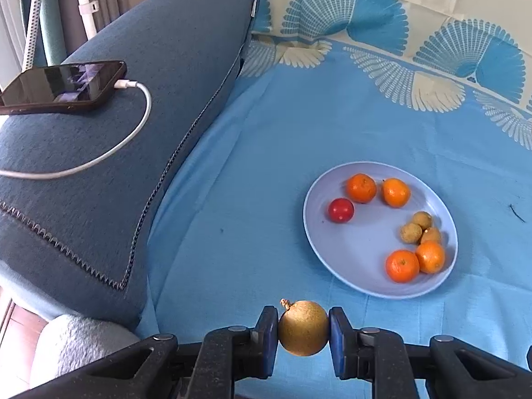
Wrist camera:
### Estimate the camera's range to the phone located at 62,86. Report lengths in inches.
9.8 in

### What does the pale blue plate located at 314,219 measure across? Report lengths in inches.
7.5 in

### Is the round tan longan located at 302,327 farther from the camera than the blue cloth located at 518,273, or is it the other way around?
the blue cloth

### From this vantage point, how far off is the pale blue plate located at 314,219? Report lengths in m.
0.390 m

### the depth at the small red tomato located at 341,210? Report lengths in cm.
38.7 cm

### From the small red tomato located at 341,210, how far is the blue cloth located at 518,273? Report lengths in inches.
10.4 in

